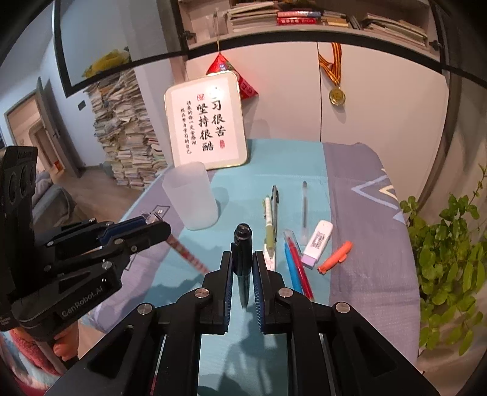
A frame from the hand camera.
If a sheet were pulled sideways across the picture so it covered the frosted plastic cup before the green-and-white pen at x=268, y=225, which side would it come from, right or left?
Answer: left
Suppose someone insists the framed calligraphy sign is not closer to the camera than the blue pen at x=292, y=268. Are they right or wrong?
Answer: right
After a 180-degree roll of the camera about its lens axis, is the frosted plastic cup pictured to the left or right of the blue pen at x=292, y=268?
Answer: right
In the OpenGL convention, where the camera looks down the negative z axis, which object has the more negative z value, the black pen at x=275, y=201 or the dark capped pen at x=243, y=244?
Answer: the black pen
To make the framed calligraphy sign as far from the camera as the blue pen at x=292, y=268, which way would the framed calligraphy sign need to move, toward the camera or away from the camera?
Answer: toward the camera
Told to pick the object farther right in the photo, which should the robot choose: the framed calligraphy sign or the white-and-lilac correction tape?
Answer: the white-and-lilac correction tape
